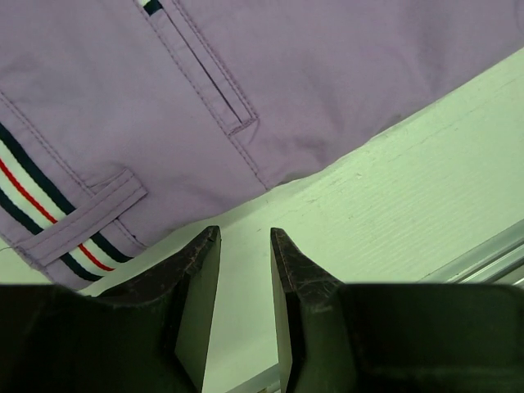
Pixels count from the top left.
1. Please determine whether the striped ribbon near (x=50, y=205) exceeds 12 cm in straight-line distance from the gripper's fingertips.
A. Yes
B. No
B
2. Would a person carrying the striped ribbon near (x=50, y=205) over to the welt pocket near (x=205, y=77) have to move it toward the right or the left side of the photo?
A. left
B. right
B
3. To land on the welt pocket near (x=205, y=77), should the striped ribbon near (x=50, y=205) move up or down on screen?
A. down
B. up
B
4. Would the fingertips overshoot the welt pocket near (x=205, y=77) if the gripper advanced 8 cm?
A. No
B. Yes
B
